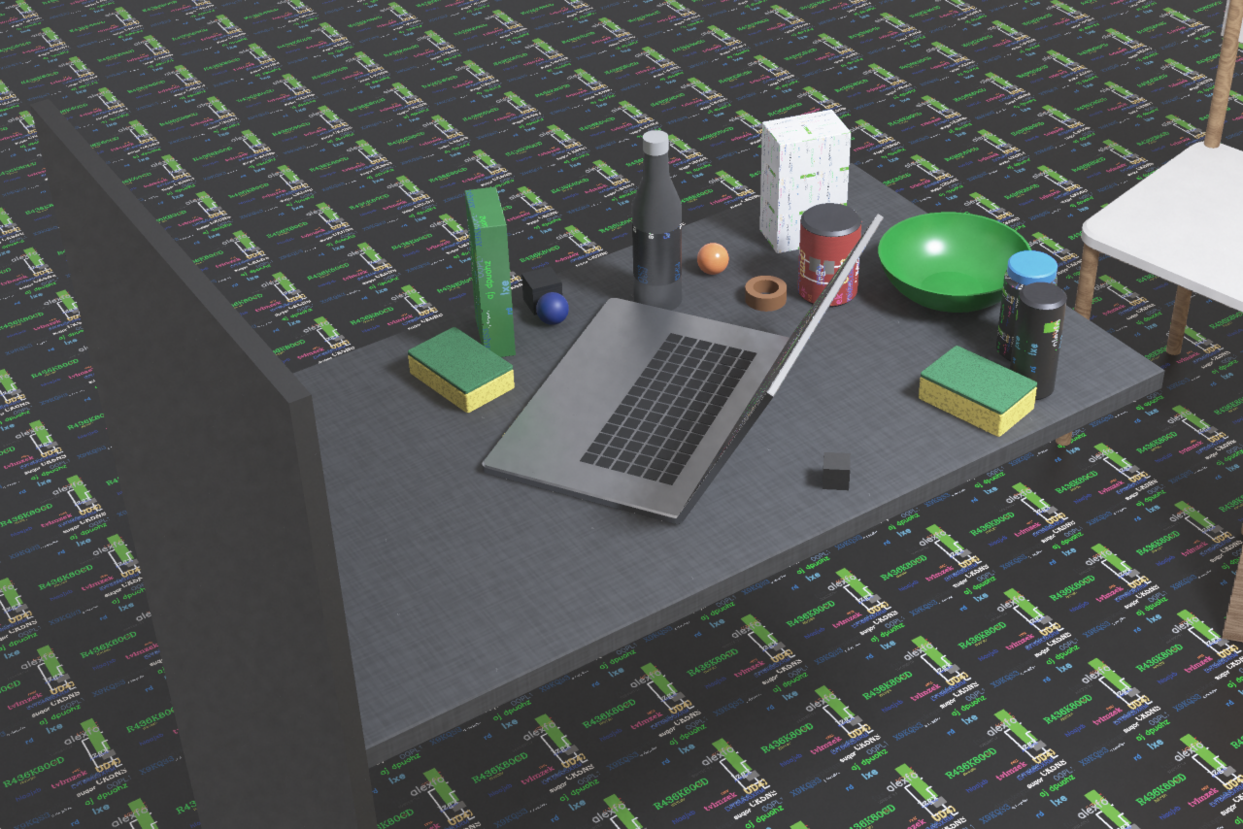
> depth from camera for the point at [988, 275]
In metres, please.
2.43
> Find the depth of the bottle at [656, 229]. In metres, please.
2.32
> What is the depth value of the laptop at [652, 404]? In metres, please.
2.23
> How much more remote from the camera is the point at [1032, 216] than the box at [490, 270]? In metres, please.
1.93
